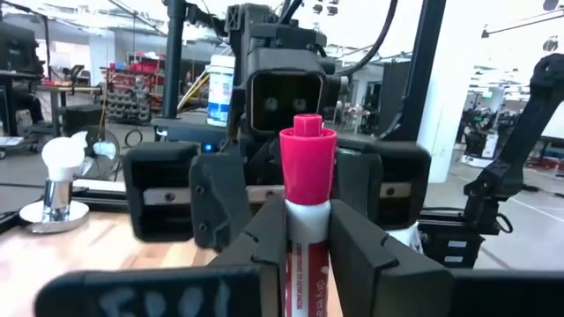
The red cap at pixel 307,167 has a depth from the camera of 0.08 metres.
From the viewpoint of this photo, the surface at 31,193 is 2.33 metres away.
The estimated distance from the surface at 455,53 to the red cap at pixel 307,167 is 4.14 metres.
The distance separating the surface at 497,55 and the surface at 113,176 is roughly 5.09 metres.
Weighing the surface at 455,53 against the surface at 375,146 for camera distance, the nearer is the surface at 375,146.
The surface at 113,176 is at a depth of 2.59 metres.
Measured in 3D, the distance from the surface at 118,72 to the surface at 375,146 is 4.92 metres.
